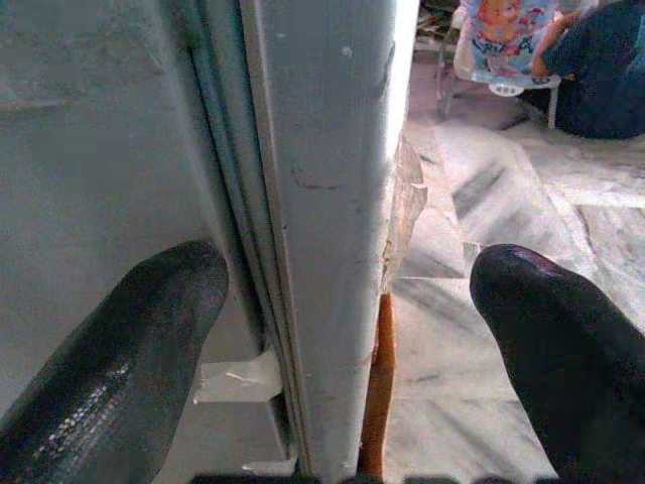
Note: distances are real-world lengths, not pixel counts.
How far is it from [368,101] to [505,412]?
92.3cm

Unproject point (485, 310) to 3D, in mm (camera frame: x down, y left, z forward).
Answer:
(16, -39, 100)

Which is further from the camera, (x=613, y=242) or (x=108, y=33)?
(x=613, y=242)

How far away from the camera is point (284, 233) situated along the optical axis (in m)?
0.104

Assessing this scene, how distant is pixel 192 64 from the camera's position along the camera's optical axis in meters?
0.078

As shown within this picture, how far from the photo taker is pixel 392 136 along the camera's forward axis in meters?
0.087

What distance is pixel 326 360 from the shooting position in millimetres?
155

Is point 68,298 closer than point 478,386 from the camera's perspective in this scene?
Yes

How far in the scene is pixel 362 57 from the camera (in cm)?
7.4

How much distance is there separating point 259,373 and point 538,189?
50.28 inches

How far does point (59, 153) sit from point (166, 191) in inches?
0.90

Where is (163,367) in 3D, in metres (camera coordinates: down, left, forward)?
(0.021, 0.027, 0.069)

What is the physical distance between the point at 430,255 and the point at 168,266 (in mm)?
1022

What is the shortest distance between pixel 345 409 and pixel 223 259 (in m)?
0.126

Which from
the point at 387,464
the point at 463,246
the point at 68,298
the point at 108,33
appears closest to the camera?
the point at 108,33

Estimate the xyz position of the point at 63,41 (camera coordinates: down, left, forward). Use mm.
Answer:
(-36, 47, 72)

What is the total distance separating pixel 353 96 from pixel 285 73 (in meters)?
0.014

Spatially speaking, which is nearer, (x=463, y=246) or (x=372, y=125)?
(x=372, y=125)

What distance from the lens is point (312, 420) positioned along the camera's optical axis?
0.673 ft

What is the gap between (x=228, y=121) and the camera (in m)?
0.086

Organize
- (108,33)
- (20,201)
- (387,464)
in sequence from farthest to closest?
(387,464) > (20,201) > (108,33)

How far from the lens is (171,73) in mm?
76

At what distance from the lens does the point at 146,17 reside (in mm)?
71
